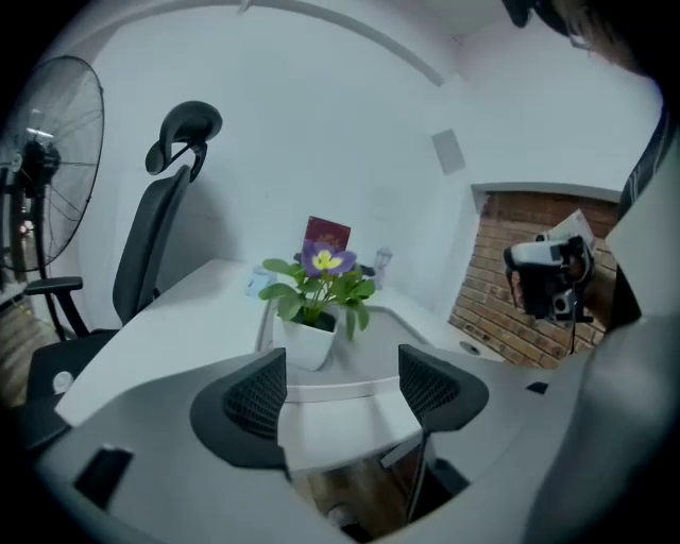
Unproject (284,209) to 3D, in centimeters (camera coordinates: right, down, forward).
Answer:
(-20.3, -22.1, 53.5)

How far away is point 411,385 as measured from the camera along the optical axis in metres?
0.069

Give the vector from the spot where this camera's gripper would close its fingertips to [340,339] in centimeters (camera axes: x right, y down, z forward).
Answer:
(-0.9, 6.0, 14.6)

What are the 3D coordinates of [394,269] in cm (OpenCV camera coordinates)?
(26.6, -1.1, 77.4)

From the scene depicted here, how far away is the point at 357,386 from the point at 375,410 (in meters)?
0.040

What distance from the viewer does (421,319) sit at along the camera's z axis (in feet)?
1.537

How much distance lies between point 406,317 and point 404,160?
688 mm

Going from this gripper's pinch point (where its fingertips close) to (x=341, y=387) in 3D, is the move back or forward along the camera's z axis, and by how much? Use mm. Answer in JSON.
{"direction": "forward", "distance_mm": 41}

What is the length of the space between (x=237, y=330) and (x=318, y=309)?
0.155 m

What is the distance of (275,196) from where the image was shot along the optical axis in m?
0.511

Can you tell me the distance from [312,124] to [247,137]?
0.243 m

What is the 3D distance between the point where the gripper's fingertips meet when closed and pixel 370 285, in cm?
8.2

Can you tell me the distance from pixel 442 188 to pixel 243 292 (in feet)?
3.289

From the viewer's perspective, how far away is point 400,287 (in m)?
0.823

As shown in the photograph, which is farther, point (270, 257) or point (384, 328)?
point (270, 257)

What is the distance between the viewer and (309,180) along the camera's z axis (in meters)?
0.533

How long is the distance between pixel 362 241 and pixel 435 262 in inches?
15.81

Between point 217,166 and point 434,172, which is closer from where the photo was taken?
point 217,166

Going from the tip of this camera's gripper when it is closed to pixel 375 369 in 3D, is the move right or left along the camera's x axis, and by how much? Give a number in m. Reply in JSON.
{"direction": "right", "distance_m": 0.041}

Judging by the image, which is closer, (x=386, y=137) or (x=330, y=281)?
(x=330, y=281)

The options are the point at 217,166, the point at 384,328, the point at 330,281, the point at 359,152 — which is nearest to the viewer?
the point at 330,281

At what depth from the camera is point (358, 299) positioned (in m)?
0.175

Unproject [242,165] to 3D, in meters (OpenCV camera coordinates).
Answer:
(-0.336, -0.365, 0.439)

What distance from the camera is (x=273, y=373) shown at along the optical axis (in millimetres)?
71

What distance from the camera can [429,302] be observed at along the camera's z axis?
2.465ft

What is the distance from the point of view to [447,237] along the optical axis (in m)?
0.701

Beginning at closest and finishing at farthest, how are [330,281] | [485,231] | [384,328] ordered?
[330,281] < [384,328] < [485,231]
